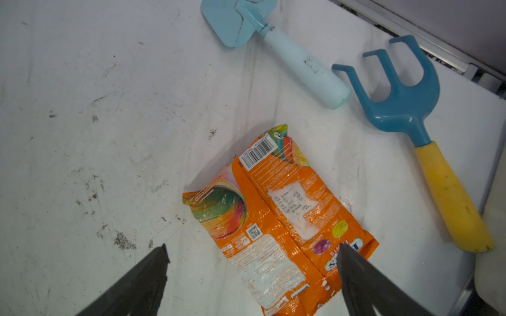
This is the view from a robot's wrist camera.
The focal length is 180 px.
In image terms, the vertical direction the orange packet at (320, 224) must move to reach the light blue toy shovel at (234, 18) is up.
The horizontal direction the light blue toy shovel must move in the image to reach the orange packet is right.
